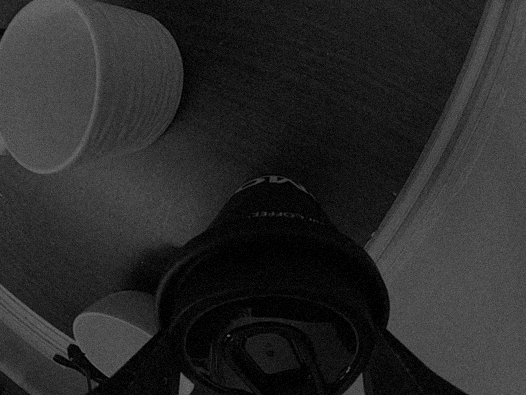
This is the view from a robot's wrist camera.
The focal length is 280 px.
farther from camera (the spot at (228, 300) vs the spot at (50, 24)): The spot at (50, 24).
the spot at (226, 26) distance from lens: 157 mm.
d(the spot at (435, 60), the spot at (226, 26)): 142 mm.
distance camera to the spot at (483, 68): 160 mm.
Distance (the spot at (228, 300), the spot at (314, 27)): 162 mm.
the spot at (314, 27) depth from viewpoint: 153 mm.
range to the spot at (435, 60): 152 mm.
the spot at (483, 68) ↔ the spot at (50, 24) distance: 293 mm.
